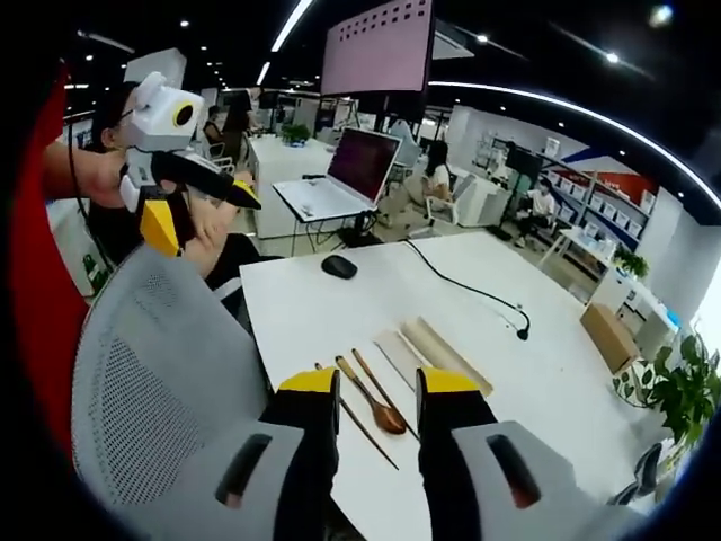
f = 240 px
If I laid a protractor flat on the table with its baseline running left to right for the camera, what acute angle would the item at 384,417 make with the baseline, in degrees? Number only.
50
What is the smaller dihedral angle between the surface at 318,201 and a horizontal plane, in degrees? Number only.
3
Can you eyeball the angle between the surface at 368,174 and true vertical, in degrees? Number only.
14
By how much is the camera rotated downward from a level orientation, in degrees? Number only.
34
